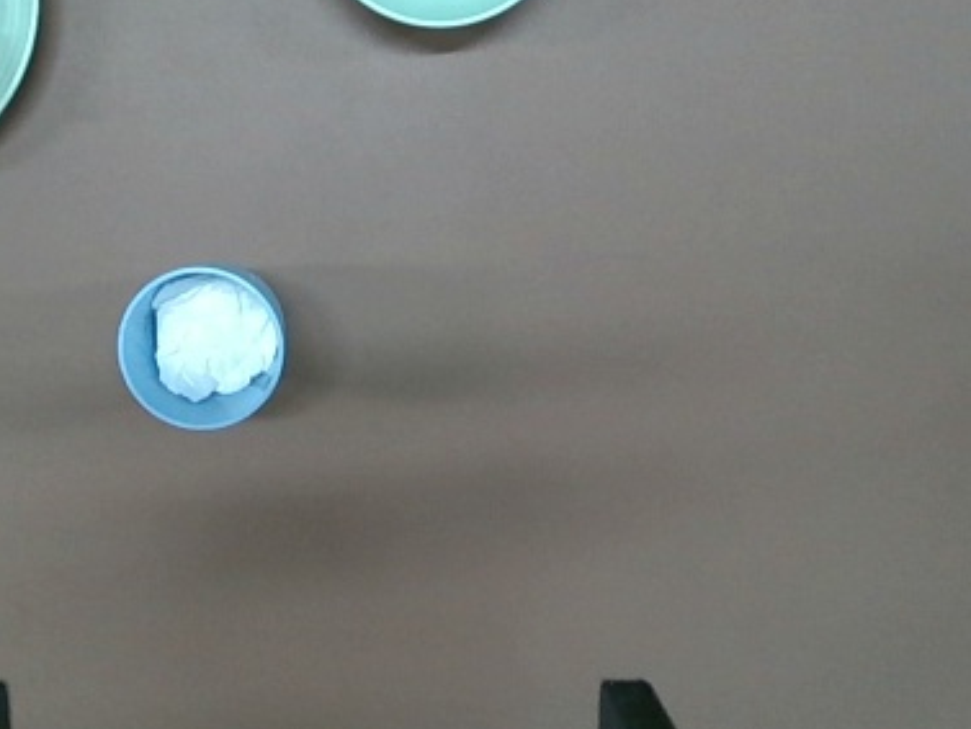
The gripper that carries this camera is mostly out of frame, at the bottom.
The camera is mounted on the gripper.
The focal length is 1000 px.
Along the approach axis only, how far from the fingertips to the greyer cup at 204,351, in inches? Roughly 14.6 in ahead of the tips.
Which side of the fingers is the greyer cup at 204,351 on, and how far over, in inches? Around 3.1 in left.
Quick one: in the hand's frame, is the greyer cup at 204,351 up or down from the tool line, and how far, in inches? The greyer cup at 204,351 is 0.6 in up.
